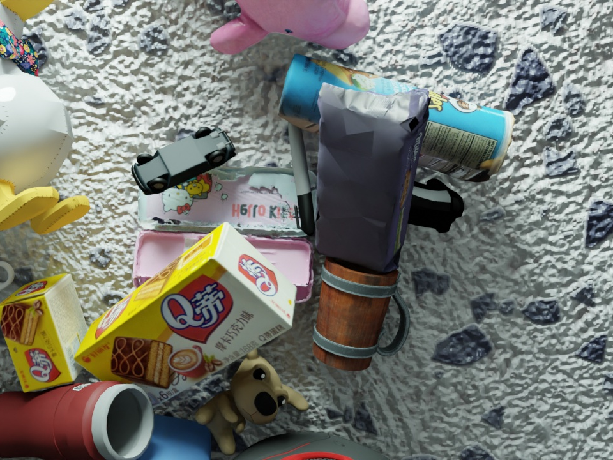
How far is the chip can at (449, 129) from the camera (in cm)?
60.6
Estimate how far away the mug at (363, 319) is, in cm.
65.3
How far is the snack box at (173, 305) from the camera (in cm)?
61.9
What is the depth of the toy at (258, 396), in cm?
66.8
